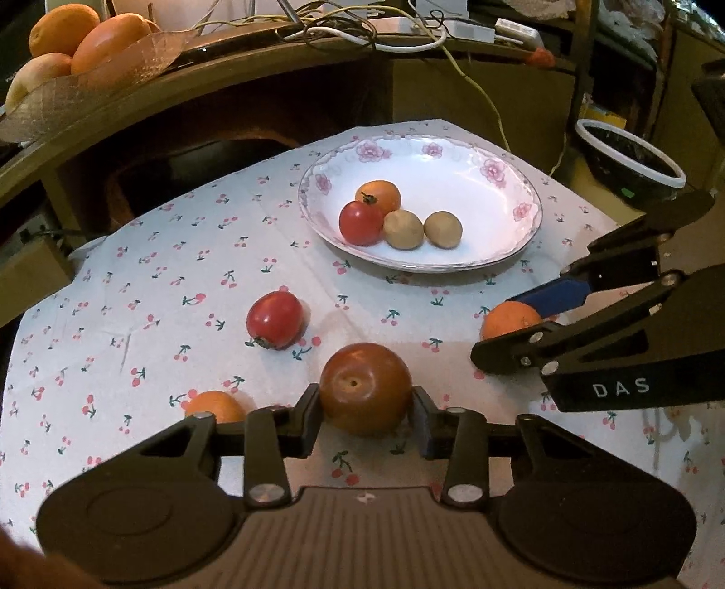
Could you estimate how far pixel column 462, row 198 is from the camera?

25.6 cm.

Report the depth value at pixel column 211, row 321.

19.8 cm.

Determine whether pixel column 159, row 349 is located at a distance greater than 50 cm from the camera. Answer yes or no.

No.

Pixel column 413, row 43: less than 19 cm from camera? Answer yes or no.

No.

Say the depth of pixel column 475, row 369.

17.4 cm.

